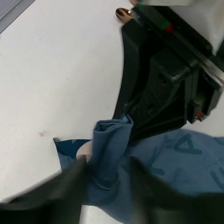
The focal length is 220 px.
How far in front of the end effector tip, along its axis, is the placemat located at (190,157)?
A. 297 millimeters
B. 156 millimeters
B
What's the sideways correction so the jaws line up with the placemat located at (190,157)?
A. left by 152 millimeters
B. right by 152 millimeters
B
